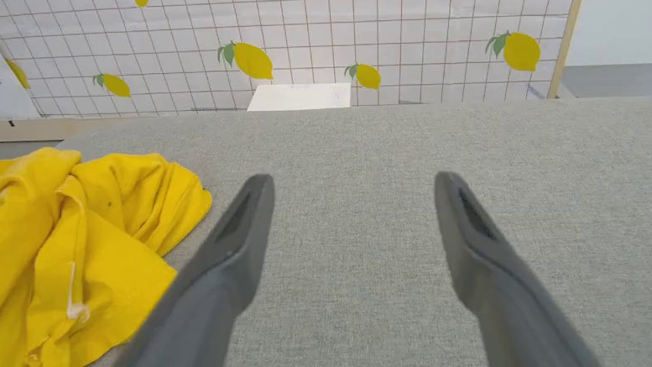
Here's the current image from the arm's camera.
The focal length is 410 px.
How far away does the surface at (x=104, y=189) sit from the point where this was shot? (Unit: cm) Looks like 24.7 centimeters.
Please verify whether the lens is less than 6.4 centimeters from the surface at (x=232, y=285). Nope.
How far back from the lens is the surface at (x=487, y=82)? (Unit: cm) 90.4 centimeters.
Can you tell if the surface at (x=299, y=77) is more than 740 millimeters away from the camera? Yep.
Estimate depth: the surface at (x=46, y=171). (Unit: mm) I'd say 235 millimeters.
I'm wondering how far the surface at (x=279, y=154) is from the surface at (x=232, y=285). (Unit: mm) ~283 millimeters
